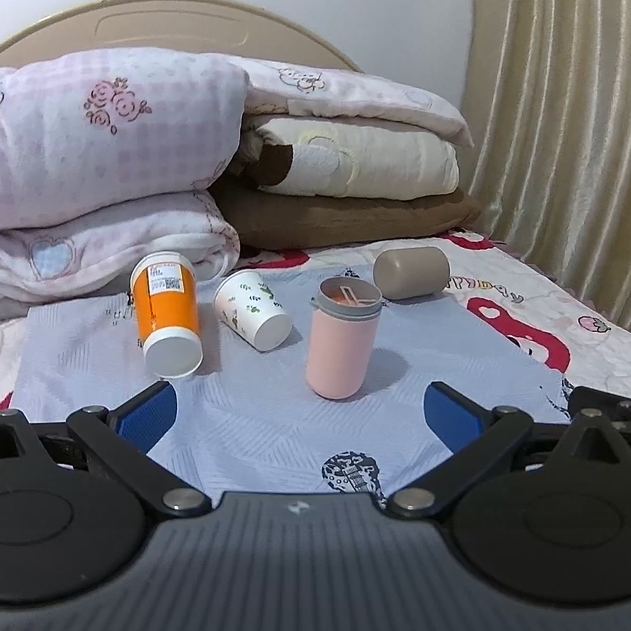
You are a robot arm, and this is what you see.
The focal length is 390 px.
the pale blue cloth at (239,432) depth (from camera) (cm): 34.0
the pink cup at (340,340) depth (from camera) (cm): 34.9
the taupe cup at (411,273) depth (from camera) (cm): 56.0
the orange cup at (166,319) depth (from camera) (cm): 37.5
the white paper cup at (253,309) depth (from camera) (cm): 43.4
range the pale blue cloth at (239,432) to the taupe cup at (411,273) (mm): 350
